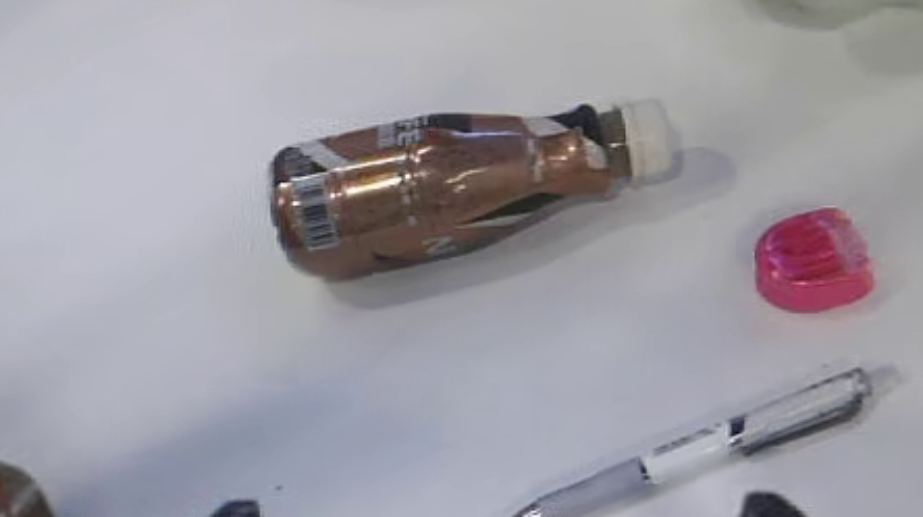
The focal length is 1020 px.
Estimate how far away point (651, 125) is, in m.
0.414
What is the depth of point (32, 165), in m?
0.570
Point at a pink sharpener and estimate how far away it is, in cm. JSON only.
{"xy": [813, 266], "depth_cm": 38.1}
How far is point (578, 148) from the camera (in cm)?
41.3
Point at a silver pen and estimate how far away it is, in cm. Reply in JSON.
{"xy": [826, 403], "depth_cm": 35.6}
